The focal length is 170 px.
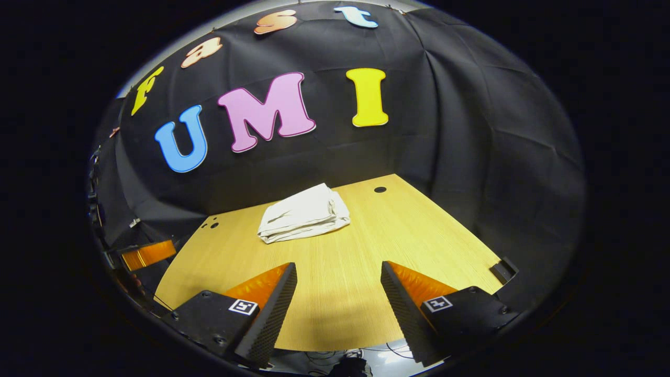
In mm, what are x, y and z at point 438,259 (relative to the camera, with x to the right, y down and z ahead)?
(256, 191, 330)

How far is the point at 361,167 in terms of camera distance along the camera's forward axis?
2.670 ft

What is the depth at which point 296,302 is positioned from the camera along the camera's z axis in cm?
30.2

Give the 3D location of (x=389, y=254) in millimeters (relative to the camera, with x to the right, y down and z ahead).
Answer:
(141, 186, 400)

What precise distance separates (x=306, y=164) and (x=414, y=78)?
0.733 m

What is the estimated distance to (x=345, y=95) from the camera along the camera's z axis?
23.33 inches

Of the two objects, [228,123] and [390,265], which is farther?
[228,123]

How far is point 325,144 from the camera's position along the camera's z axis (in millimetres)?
706

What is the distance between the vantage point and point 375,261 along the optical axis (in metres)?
0.390

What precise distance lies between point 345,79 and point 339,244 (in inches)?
28.20

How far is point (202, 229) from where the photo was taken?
69.6 cm

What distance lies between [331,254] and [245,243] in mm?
347

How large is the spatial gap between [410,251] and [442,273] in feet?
0.388

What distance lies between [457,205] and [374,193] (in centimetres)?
50.3

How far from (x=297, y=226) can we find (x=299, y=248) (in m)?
0.089

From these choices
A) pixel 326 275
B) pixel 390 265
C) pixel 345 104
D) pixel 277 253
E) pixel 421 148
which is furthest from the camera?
pixel 421 148

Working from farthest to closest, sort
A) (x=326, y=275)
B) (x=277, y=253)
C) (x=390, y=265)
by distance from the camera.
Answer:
(x=277, y=253), (x=326, y=275), (x=390, y=265)

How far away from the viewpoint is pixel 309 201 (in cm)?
61.0

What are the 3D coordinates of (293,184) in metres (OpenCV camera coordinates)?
(-0.201, -0.044, 0.782)

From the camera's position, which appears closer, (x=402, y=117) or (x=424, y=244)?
(x=424, y=244)

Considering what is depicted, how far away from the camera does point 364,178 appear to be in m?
0.856

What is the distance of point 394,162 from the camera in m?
0.837
